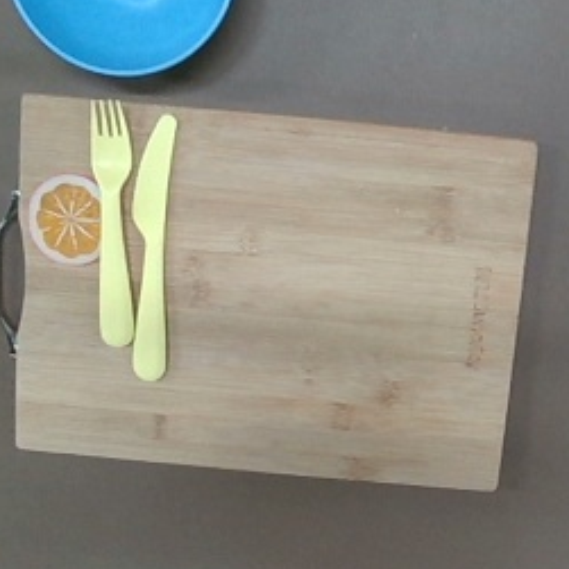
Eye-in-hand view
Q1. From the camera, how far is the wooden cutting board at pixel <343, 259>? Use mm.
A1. 572 mm.

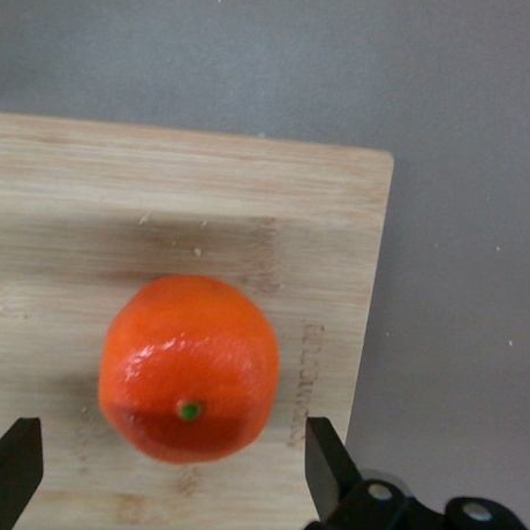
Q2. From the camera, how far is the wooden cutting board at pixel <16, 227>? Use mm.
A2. 198 mm.

